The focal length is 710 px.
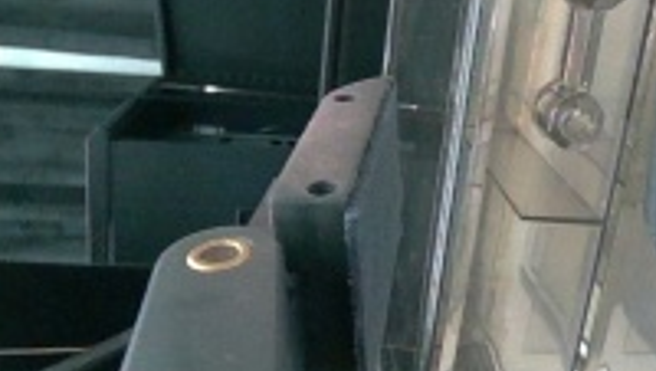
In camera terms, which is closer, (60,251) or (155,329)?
(155,329)

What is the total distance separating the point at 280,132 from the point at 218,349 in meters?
1.51

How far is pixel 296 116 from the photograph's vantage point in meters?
1.58

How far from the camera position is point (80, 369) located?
7.6 centimetres

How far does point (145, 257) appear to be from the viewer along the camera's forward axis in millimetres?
1323

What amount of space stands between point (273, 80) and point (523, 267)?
1476 millimetres

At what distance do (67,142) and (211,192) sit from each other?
0.67 meters

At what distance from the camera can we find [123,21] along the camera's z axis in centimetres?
174.4

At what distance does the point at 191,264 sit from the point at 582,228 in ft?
0.29

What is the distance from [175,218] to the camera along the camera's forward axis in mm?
1318

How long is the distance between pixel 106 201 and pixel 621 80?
1251 millimetres

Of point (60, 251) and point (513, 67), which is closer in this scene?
point (513, 67)

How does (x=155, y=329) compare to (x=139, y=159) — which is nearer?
(x=155, y=329)

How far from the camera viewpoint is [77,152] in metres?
1.84

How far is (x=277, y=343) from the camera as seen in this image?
6.6 cm

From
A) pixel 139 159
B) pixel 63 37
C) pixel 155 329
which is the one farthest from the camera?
pixel 63 37

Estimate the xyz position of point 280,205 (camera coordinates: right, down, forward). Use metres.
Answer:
(-0.005, 0.002, 0.081)

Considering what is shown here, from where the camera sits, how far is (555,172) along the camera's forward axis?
0.13m

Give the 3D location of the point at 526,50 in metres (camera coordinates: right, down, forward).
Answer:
(0.036, -0.025, 0.126)

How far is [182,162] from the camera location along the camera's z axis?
1304 millimetres

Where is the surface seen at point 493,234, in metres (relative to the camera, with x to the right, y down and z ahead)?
(0.034, 0.010, 0.142)

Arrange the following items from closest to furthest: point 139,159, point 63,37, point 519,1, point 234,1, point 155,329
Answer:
point 155,329, point 519,1, point 139,159, point 234,1, point 63,37

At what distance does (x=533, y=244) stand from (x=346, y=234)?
2.90 inches
